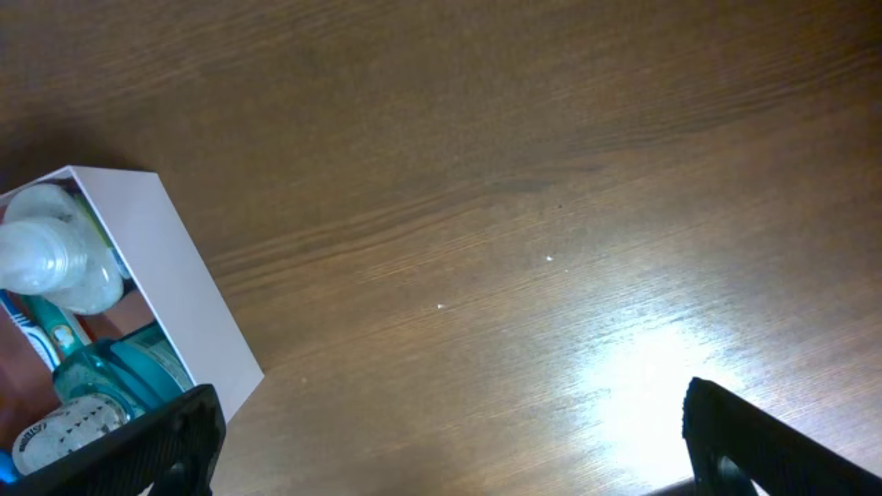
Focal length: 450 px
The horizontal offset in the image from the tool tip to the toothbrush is 316 mm left.
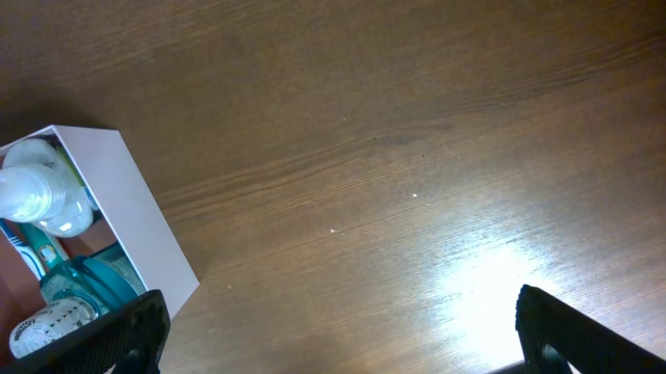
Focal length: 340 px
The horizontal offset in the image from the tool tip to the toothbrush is 314 mm left.
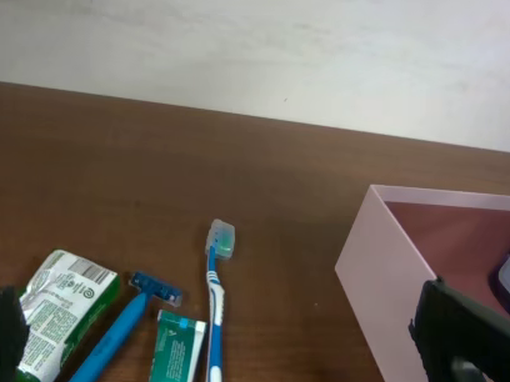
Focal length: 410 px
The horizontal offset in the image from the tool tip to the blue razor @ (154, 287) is 51 mm left.
